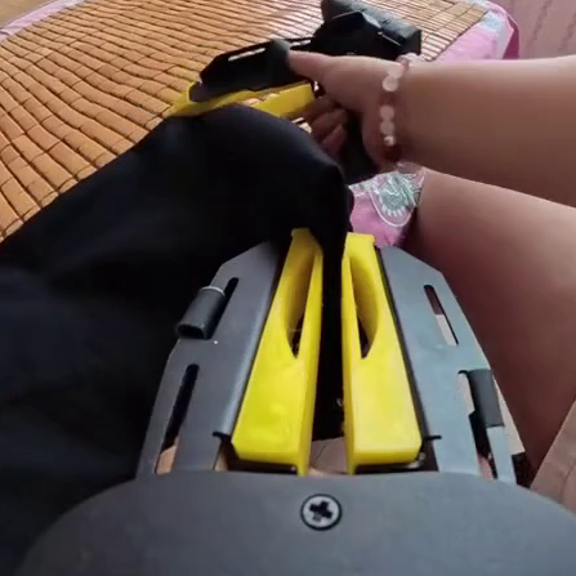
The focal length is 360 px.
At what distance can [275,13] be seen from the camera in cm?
54.2

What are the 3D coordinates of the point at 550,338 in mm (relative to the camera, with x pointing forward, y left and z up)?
(193, -164, -38)

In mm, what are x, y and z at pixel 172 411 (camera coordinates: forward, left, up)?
(73, 24, -26)

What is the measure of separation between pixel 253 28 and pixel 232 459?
627mm

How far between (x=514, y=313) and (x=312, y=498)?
0.23 metres

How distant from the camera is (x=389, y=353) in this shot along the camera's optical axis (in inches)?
3.16

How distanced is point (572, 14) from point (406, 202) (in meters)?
1.36

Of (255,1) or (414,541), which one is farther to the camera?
(255,1)

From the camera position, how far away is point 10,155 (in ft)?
1.18

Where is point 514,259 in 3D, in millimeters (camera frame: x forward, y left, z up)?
(227, -161, 16)

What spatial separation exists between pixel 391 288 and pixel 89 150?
0.39 metres

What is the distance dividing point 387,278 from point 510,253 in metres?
0.19

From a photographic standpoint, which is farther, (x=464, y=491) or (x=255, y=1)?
(x=255, y=1)

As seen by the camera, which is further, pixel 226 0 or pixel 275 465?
pixel 226 0

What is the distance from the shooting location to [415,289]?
0.305 feet

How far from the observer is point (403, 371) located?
7.7cm

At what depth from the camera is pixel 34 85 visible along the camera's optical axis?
0.44 metres

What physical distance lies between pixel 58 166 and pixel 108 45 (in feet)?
1.01

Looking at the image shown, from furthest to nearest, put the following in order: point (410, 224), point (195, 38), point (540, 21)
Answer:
point (540, 21) > point (195, 38) > point (410, 224)

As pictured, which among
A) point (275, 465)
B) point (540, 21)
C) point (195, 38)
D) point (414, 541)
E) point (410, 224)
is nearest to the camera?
point (414, 541)

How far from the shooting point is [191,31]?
1.651 ft

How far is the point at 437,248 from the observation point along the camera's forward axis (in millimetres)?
312

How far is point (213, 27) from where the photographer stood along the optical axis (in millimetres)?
509
